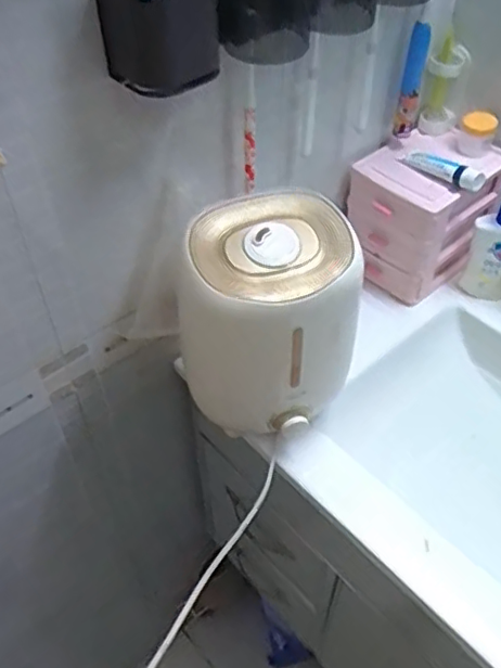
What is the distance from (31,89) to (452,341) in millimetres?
571

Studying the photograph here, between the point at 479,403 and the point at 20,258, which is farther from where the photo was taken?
the point at 479,403

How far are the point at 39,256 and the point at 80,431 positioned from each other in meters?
0.252

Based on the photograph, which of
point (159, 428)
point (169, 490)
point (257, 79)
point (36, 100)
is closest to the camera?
point (36, 100)

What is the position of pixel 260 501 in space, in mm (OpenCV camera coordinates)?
(11, 175, 660)

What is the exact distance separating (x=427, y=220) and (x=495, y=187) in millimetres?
147

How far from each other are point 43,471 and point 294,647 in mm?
818

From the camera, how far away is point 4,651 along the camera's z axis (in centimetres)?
90.8

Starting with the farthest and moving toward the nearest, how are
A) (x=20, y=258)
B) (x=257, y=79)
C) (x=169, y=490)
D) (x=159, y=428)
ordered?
1. (x=169, y=490)
2. (x=159, y=428)
3. (x=257, y=79)
4. (x=20, y=258)

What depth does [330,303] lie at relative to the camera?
55.2cm

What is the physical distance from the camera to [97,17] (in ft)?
1.521

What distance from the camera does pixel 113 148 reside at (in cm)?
55.1

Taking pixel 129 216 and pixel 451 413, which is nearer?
pixel 129 216

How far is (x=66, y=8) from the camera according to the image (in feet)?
1.462

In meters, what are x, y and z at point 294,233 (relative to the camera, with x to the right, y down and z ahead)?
(0.039, -0.090, 0.563)

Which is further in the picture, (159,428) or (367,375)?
(159,428)

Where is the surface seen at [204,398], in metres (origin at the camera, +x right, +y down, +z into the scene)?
(-0.048, 0.068, 0.660)

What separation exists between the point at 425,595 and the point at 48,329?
18.82 inches

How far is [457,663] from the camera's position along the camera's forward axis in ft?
3.631

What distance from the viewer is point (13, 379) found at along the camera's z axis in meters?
0.626

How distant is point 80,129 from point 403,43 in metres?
0.402

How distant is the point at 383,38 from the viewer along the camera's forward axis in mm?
686

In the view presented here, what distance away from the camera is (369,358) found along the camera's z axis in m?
0.789
